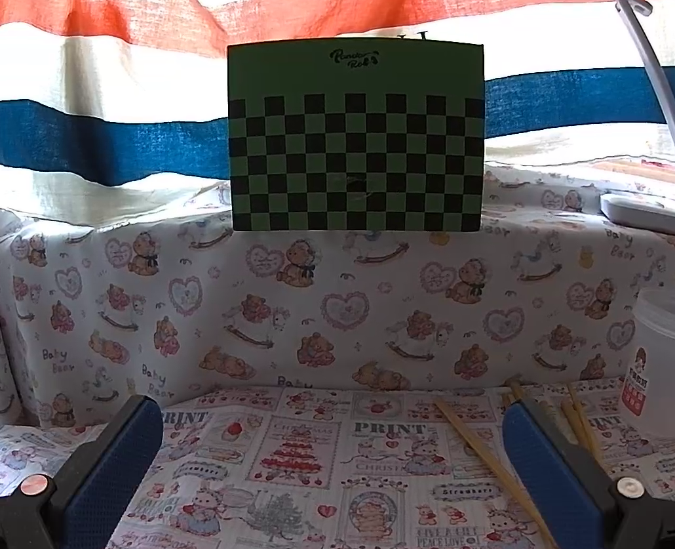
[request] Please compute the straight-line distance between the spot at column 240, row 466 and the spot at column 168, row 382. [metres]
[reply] Roughly 0.122 metres.
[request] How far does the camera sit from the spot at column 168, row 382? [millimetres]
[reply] Roughly 321 millimetres.
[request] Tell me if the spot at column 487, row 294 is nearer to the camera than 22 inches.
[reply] Yes.
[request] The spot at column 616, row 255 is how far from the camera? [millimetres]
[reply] Roughly 285 millimetres.
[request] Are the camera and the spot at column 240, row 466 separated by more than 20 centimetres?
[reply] Yes.
